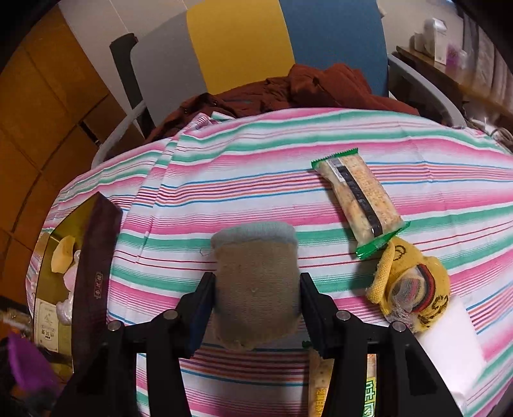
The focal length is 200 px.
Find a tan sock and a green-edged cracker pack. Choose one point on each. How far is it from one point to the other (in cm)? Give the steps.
Tan sock: at (256, 289), depth ≈ 10.0 cm
Green-edged cracker pack: at (359, 196), depth ≈ 16.9 cm
Difference across the image ≈ 11.8 cm
Depth difference = 16.9 − 10.0 = 6.9 cm
Total distance = √(difference across the image² + depth difference²) = √(11.8² + 6.9²) = 13.7 cm
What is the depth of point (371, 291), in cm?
11.8
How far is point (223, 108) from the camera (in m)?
0.530
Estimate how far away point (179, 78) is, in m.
0.619
